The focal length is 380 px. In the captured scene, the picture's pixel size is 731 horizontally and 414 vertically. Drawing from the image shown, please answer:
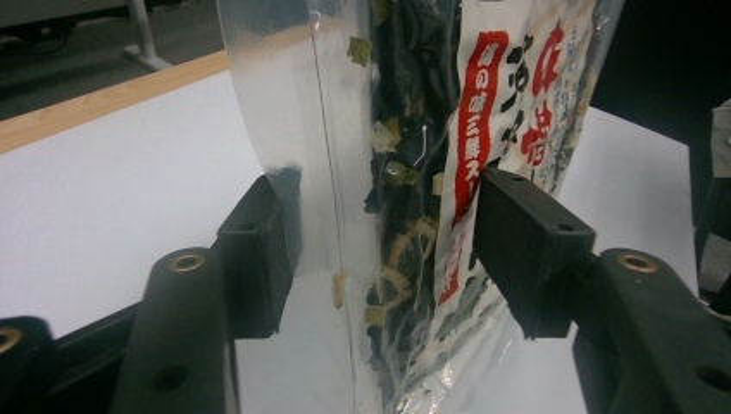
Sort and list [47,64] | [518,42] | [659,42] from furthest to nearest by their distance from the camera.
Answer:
[47,64], [659,42], [518,42]

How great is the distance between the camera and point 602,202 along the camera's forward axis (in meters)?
0.367

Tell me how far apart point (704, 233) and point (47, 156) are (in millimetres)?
578

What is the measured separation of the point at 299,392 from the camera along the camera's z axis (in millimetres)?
198

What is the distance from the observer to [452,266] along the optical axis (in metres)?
0.106

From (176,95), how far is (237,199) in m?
0.168

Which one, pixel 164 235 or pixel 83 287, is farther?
pixel 164 235

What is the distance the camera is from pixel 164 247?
249mm

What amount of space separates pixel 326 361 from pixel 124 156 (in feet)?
0.779

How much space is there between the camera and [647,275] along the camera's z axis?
6.8cm

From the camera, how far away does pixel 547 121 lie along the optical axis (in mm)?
129

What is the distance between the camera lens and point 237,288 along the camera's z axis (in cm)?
8.1

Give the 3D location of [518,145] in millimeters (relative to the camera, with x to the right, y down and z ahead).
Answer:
(46, -19, 113)

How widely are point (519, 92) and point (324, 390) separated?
0.176m

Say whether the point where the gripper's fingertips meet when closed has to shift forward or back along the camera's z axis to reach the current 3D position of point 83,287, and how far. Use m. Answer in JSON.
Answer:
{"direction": "forward", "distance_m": 0.112}

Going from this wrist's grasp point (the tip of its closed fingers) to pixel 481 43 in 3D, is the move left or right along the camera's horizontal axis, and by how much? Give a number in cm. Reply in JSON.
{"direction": "right", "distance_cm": 2.0}

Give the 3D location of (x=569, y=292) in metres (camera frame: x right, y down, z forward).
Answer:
(0.044, 0.018, 0.080)

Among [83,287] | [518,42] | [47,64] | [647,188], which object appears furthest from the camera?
[47,64]

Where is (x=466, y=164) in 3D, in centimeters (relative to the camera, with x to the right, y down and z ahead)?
(2.5, -1.1, 9.4)

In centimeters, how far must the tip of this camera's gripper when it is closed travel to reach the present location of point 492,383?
16.9

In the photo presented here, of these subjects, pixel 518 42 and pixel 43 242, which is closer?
pixel 518 42

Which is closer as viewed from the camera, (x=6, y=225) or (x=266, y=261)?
(x=266, y=261)

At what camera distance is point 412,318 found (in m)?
0.114

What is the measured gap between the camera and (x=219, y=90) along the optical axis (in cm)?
40.3

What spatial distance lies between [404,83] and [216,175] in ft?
0.887

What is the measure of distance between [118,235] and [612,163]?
490mm

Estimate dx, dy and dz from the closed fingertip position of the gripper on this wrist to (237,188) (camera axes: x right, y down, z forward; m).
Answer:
(-0.108, -0.010, 0.192)
